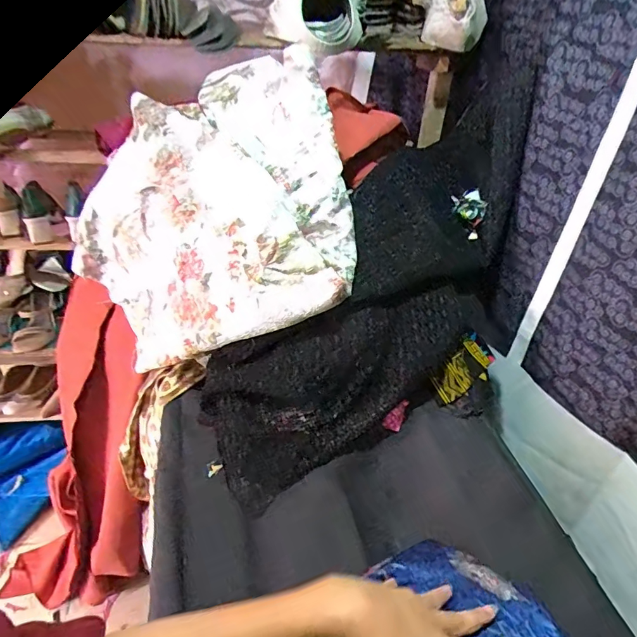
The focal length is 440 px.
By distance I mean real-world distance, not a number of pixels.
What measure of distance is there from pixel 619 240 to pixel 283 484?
1.828 feet

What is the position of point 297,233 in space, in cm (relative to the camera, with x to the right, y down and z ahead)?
(-2.8, -11.7, 60.8)

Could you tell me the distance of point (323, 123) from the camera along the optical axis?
70.3 cm

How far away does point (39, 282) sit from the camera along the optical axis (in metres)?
1.160

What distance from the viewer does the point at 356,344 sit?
627 millimetres

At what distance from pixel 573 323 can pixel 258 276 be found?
499 millimetres

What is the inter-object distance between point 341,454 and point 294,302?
8.46 inches

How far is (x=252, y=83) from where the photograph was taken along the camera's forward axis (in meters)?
0.724

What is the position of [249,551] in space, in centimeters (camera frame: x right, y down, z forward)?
(-8.3, 28.2, 53.2)

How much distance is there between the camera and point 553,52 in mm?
672

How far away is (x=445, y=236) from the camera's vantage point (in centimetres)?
75.8

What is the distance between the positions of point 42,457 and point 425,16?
1.608 meters

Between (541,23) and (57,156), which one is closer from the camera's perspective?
(541,23)

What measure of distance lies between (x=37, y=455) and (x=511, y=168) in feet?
5.111

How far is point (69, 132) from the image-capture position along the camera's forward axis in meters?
1.025

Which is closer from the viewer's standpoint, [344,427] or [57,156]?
[344,427]

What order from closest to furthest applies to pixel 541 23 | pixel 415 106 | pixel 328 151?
pixel 328 151 → pixel 541 23 → pixel 415 106

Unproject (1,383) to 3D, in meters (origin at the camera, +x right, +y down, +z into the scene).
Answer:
(-0.981, 0.201, 1.361)

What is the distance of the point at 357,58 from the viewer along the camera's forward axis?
48.89 inches

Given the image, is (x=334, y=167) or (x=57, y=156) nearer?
(x=334, y=167)

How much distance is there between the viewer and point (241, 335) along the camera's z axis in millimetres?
613

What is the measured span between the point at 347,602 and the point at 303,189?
0.524 metres

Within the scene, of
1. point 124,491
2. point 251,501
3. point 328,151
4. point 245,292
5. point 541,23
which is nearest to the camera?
point 251,501
